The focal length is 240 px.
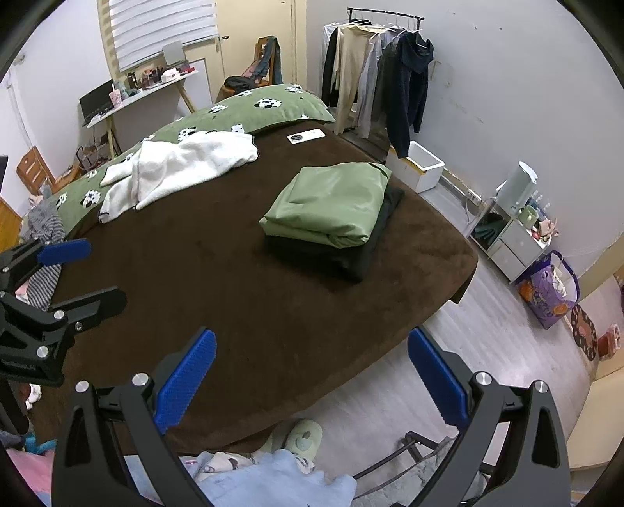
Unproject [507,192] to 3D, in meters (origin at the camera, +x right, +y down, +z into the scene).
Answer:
(0.996, -0.340, 0.865)

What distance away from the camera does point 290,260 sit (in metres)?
0.64

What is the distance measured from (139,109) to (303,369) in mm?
2397

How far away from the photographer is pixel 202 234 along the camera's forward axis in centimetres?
69.3

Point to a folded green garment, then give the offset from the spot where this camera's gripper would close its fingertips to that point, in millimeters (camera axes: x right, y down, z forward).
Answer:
(332, 205), offset (51, -171, 448)

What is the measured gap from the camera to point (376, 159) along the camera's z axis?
1638 mm

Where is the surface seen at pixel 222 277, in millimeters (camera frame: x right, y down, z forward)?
(-239, 47, 611)

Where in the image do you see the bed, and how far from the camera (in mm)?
(234,281), 604 mm

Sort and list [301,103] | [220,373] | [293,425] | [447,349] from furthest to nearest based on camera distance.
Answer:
[301,103]
[447,349]
[293,425]
[220,373]

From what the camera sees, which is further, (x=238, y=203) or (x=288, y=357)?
(x=238, y=203)

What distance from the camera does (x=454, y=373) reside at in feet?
0.23

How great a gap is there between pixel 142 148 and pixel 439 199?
1.74 m

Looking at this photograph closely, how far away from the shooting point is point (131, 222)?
0.73 metres

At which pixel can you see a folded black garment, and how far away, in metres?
(351, 257), 0.558 metres

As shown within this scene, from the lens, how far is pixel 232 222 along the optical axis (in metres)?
0.72

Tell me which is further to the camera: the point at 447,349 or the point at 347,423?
the point at 447,349

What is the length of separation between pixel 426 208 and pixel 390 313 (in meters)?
0.41

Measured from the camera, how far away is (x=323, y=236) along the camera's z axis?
0.56 metres

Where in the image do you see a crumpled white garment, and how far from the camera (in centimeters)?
(183,168), 83.6 centimeters

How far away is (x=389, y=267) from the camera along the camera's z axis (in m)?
0.61

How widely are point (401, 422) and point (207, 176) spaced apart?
1245 millimetres
